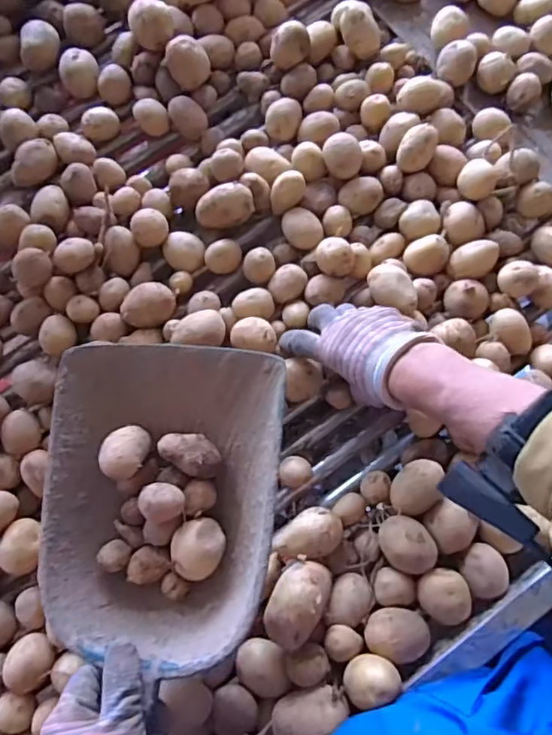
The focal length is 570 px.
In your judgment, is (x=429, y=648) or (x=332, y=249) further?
(x=332, y=249)

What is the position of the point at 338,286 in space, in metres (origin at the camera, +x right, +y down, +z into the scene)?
(0.063, -0.082, 0.580)

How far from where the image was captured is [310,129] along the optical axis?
2.032 ft

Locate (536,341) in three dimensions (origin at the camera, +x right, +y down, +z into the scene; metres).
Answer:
(0.262, -0.026, 0.578)

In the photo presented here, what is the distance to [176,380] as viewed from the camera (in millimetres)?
463

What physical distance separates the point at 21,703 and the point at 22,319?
0.349 metres

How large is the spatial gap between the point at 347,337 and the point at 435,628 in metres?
0.272

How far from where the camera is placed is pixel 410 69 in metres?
0.652

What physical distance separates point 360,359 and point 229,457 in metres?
0.135

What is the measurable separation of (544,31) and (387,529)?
0.571m

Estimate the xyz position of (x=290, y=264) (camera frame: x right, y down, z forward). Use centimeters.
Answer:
(1.5, -10.5, 58.6)

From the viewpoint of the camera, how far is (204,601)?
458 mm

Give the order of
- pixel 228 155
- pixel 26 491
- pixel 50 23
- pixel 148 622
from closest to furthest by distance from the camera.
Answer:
1. pixel 148 622
2. pixel 26 491
3. pixel 228 155
4. pixel 50 23

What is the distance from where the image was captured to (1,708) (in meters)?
0.482

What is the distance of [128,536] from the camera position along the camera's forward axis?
0.474 meters

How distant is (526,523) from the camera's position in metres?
0.397

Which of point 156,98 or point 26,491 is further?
point 156,98

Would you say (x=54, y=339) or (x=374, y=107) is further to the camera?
(x=374, y=107)

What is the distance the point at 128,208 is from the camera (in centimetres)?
61.2

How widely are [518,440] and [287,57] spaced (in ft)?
1.590

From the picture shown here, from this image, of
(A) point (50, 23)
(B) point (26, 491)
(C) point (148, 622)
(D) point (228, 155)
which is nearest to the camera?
(C) point (148, 622)

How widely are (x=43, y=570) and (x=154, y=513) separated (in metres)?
0.095

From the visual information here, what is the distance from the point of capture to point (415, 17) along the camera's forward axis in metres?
0.682
